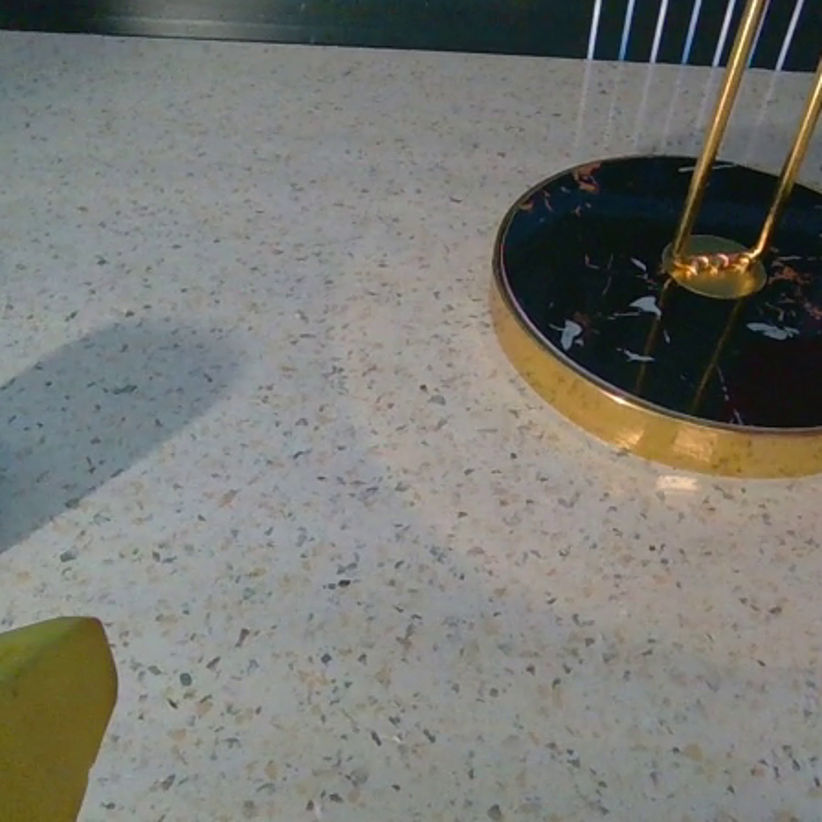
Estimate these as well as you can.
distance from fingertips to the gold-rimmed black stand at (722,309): 18 cm
